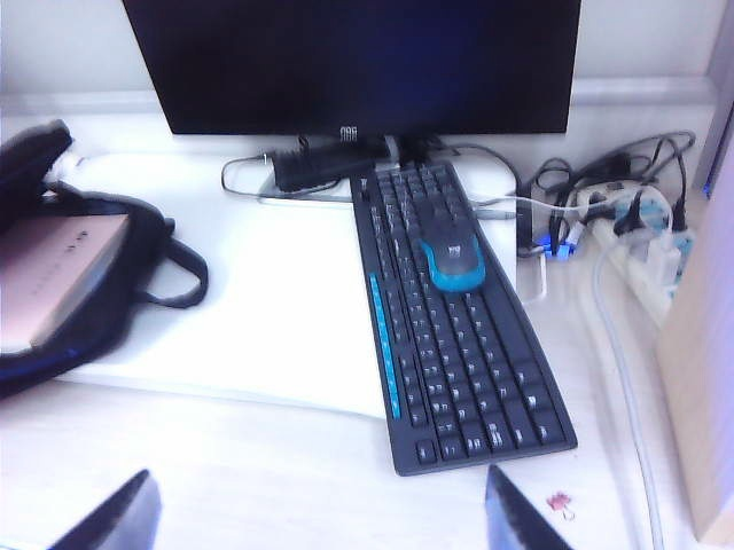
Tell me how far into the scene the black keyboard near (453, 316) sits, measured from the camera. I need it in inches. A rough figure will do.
20

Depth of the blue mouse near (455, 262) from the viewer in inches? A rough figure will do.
20

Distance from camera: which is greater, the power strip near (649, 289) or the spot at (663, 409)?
power strip near (649, 289)

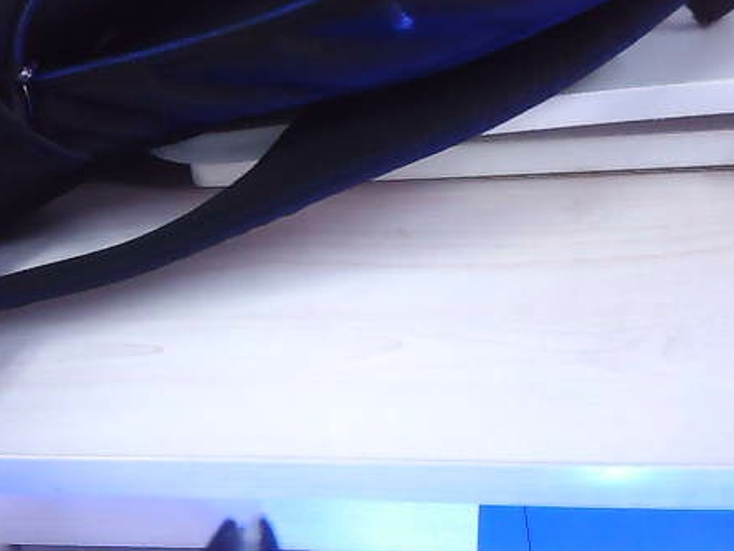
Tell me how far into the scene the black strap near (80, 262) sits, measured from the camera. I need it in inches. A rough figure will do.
12

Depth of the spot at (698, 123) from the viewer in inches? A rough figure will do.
14

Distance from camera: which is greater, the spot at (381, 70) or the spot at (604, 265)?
spot at (604, 265)

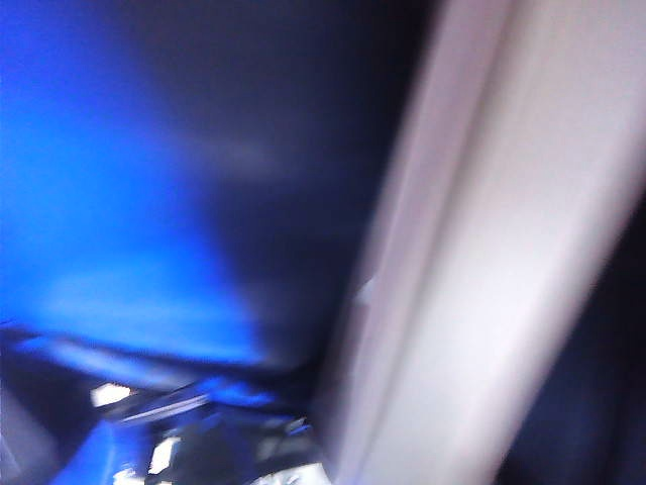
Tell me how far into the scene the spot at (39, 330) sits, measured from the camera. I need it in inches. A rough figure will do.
9

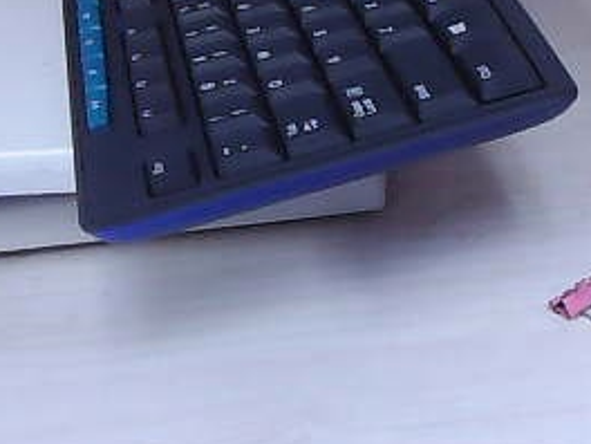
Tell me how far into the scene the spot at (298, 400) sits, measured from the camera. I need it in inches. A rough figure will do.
12

